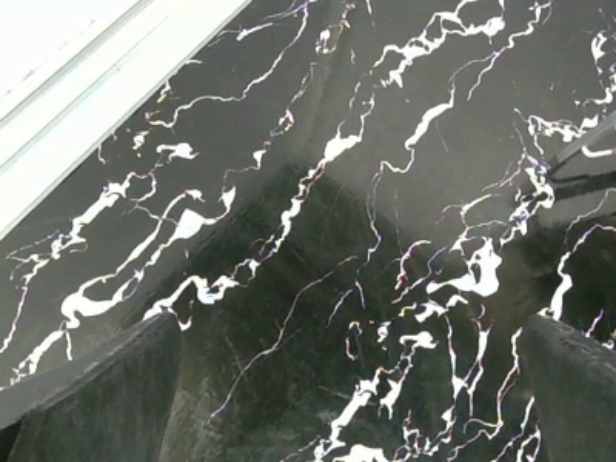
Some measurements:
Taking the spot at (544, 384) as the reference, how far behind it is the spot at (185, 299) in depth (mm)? 226
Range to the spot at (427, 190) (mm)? 398
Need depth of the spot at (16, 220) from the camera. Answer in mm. 357
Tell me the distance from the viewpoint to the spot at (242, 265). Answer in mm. 366
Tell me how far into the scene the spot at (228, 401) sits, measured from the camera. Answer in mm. 341
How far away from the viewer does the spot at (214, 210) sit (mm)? 374
